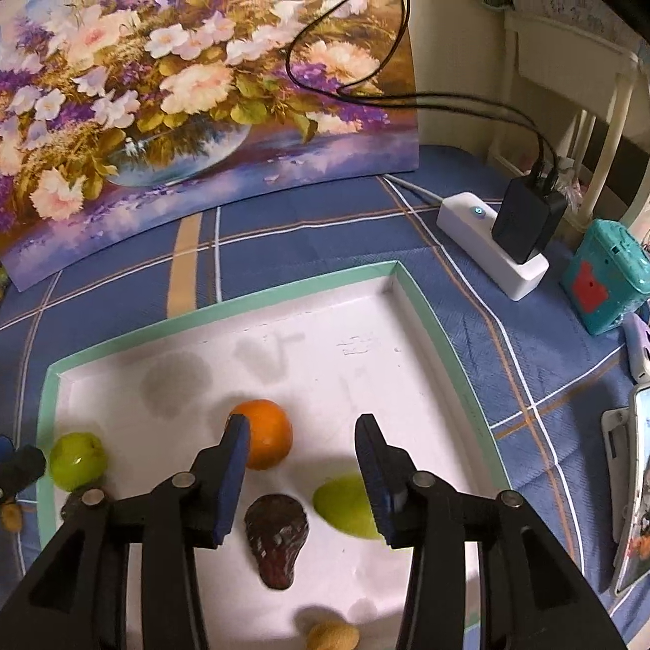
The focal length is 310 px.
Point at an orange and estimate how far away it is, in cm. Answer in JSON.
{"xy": [266, 432], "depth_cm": 15.1}
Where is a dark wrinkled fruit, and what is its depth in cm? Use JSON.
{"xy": [277, 529], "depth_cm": 12.3}
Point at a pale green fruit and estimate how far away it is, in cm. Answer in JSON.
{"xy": [347, 504], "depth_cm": 12.6}
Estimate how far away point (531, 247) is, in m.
0.179
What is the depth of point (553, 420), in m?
0.159
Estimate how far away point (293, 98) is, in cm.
24.4
